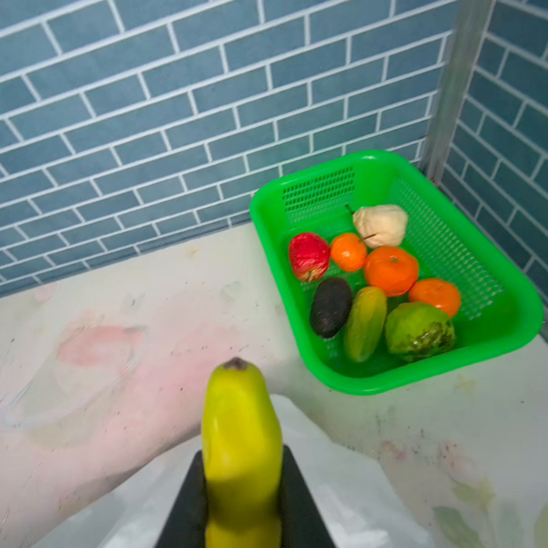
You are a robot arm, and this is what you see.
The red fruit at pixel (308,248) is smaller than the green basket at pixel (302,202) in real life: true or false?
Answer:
true
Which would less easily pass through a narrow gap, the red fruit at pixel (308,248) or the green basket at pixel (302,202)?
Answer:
the green basket
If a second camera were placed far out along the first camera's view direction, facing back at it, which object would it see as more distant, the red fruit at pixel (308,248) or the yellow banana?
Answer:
the yellow banana
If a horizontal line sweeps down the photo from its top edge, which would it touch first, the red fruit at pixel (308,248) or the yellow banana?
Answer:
the red fruit
